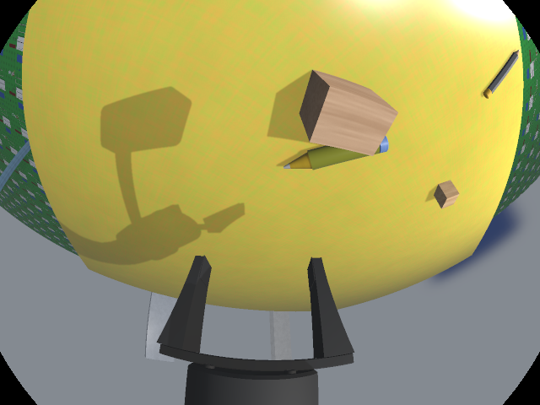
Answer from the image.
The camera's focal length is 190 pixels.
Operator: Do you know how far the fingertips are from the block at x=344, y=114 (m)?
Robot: 0.100 metres.
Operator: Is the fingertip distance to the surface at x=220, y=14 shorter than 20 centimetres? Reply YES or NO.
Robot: YES.
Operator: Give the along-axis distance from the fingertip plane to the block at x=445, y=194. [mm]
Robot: 78 millimetres.
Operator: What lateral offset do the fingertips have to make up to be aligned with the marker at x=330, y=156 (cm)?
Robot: Right 5.2 centimetres.
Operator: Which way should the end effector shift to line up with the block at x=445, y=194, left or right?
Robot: Right.
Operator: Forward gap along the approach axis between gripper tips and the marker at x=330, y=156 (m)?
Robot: 0.067 metres.
